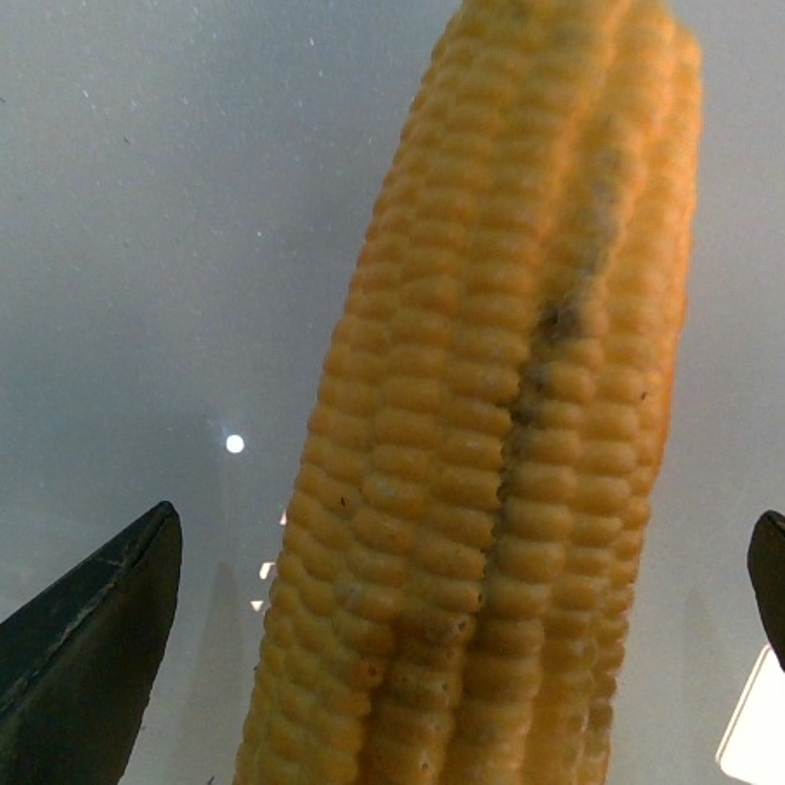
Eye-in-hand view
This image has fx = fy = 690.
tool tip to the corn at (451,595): 31 mm.
